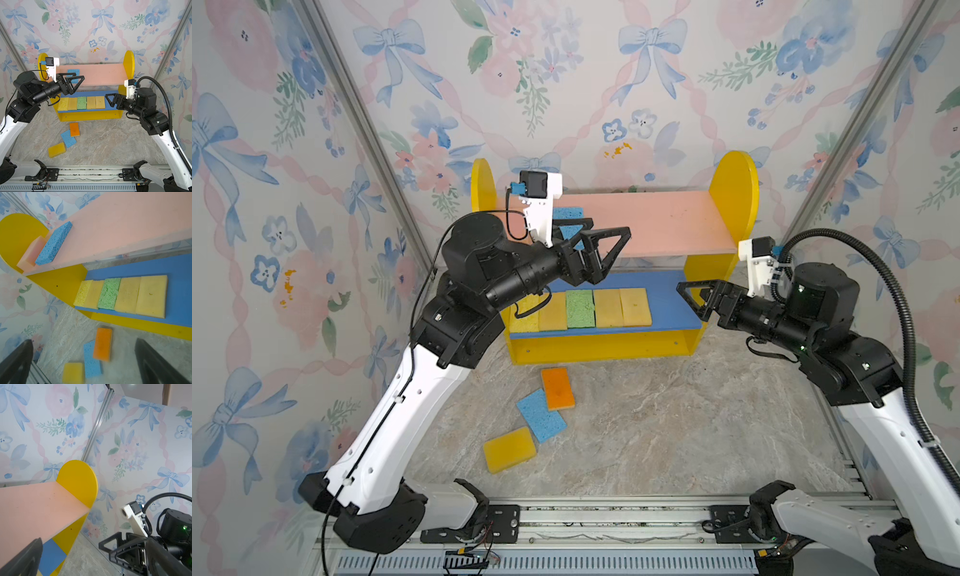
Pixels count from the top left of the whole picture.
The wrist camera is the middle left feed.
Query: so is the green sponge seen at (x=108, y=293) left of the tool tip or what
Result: No
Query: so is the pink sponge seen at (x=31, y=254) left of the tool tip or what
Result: Yes
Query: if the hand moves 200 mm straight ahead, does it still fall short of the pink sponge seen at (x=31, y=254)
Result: Yes
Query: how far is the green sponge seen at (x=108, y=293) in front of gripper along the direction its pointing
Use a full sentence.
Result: The along-axis distance from the fingertips to the green sponge seen at (x=108, y=293) works out to 30.6 cm.
